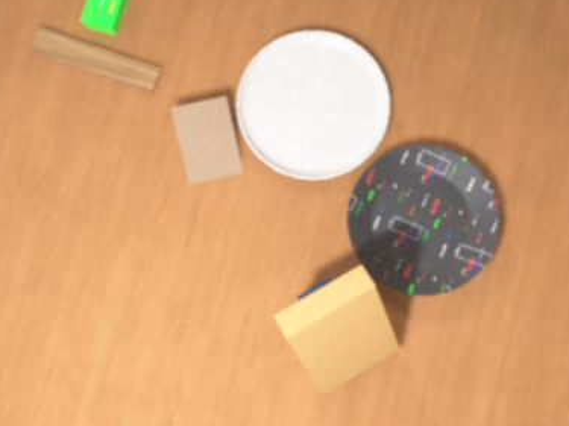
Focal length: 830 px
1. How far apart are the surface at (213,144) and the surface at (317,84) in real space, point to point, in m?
0.16
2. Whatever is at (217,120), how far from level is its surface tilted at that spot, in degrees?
18
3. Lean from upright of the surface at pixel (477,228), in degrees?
64
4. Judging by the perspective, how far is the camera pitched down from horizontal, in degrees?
82
